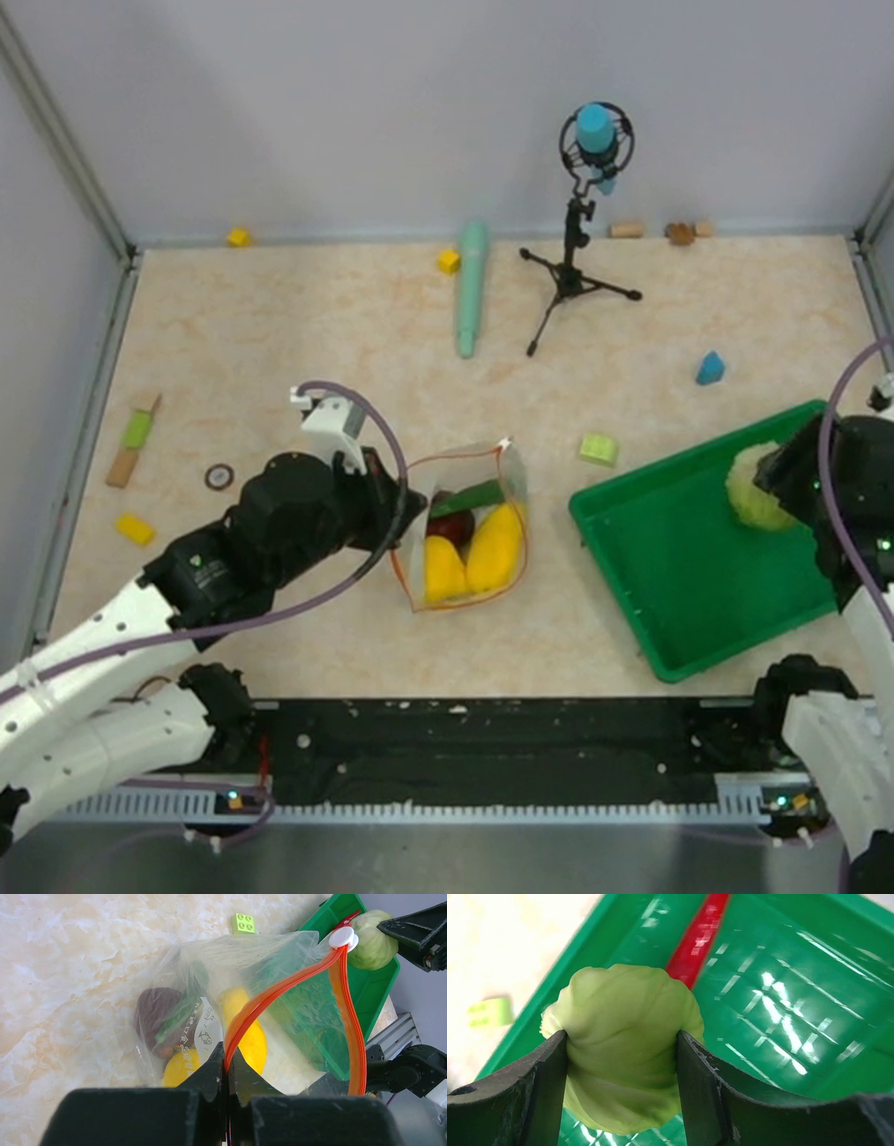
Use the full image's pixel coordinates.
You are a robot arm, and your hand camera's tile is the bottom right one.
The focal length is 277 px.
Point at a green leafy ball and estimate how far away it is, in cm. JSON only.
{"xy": [622, 1007], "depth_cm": 13.2}
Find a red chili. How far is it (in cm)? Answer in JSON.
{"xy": [705, 924], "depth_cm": 23.0}
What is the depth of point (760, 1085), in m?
0.077
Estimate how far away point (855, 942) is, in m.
0.200
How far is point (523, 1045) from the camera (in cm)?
27.0
